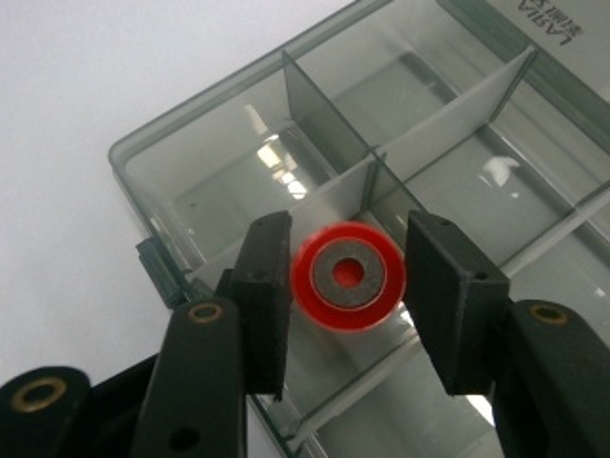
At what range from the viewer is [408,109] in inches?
6.65

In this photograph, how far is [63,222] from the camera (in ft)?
0.531

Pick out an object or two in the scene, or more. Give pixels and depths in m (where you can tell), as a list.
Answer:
- clear compartment box (193, 182)
- red wheel (349, 277): 0.090 m

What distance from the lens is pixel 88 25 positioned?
193 mm

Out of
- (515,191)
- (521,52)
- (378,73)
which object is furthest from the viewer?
(378,73)

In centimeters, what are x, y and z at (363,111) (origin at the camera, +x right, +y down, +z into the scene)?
(2.4, -4.8, 17.0)

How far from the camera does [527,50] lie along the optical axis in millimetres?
125

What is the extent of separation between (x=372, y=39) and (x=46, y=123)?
0.143m

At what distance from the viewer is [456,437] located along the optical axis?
0.422ft

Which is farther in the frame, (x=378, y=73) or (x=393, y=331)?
(x=378, y=73)

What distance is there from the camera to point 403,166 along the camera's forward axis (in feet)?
0.462

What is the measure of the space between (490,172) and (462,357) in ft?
0.347

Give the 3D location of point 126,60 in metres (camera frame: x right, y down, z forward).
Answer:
(-0.080, -0.076, 0.186)

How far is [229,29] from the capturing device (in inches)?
7.41

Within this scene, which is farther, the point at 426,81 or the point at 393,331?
the point at 426,81

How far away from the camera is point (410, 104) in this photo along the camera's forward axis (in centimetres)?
17.0

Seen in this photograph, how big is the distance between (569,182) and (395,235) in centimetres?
7.1

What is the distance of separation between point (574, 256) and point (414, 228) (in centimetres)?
9.2
